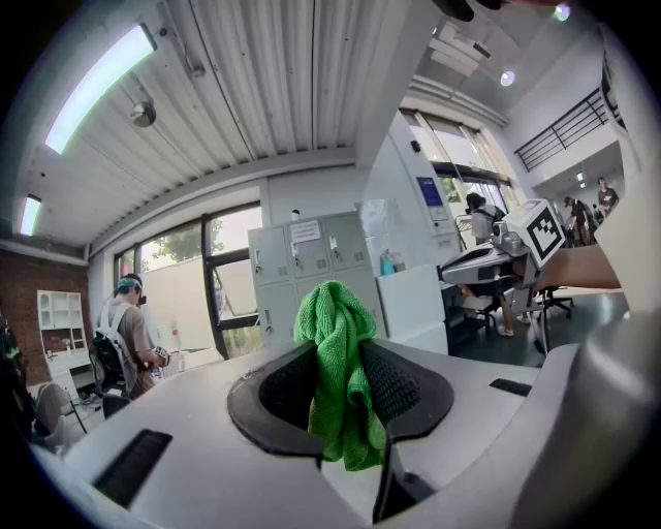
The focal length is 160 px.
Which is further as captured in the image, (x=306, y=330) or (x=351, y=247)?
(x=351, y=247)

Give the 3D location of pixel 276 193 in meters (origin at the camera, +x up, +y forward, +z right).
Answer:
(0.839, 1.685, -0.667)

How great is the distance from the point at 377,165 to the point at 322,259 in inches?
59.73

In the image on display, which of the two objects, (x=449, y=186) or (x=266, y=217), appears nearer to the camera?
(x=266, y=217)

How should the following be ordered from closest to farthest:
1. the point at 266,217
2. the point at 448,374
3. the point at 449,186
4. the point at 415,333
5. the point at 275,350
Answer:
the point at 448,374, the point at 275,350, the point at 415,333, the point at 266,217, the point at 449,186

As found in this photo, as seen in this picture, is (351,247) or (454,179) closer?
(351,247)

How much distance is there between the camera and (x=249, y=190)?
174.6cm

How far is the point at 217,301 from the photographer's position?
185.6cm

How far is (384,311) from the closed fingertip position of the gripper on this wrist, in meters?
1.153

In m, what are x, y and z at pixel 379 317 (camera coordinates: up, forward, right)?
(-0.408, 1.140, 0.359)

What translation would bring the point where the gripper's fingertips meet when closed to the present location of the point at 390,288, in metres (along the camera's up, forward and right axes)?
(-0.133, 1.051, 0.442)

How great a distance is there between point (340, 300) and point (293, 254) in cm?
110.9

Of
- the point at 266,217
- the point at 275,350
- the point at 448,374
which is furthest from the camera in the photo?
the point at 266,217

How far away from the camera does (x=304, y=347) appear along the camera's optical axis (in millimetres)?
82

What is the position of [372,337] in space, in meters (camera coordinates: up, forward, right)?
(-0.048, 0.097, 0.026)

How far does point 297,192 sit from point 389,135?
1614mm

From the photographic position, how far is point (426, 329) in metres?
1.122

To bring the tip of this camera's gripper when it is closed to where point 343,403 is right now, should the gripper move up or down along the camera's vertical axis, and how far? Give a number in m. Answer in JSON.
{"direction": "down", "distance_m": 0.037}

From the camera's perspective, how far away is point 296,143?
58.64 inches

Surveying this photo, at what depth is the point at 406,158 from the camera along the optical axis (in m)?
1.765

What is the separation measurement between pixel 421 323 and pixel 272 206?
6.290ft

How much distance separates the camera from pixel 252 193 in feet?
5.956

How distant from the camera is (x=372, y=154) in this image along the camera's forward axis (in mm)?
1618

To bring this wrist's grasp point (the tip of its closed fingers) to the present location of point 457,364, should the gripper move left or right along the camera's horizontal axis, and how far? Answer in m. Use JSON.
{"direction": "right", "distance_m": 0.046}

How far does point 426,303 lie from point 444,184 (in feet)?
6.895

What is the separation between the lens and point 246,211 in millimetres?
1997

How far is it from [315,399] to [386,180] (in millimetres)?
2127
